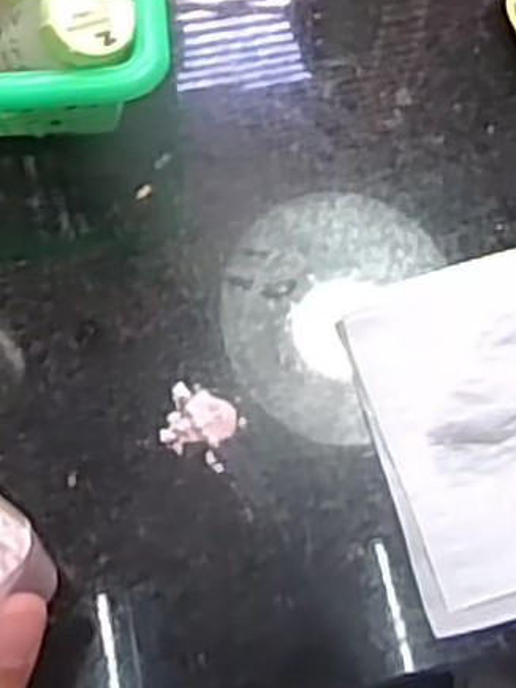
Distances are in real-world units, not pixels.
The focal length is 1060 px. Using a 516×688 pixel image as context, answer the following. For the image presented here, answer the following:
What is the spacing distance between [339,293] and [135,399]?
2.63 inches

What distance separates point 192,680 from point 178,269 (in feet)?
0.37

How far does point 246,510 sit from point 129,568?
3.4cm

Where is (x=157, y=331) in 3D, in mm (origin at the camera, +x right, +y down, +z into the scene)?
(-29, -4, 313)

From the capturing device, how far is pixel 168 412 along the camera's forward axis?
30.4 centimetres

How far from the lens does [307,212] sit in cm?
32.3

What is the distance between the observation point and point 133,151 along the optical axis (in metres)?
0.33

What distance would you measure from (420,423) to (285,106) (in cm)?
10.9

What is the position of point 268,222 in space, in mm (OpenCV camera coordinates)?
(3, -37, 321)

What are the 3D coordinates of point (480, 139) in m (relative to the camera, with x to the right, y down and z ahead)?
(0.071, -0.065, 0.331)

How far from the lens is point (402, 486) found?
0.30 meters

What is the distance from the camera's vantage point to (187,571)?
0.29 meters

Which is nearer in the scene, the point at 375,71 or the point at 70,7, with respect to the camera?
the point at 70,7

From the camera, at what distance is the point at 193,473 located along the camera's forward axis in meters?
0.30

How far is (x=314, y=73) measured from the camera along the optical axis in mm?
338

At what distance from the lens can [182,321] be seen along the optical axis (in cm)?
31.4

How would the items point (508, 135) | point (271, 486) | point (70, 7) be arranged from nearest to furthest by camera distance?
point (70, 7) < point (271, 486) < point (508, 135)

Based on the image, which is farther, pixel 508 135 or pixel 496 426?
pixel 508 135

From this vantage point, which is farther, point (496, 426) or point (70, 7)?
point (496, 426)

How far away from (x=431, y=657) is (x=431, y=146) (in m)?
0.15

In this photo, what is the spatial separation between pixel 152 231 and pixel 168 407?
0.05 metres

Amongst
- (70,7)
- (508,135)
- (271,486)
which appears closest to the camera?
(70,7)

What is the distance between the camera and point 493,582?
29.1cm
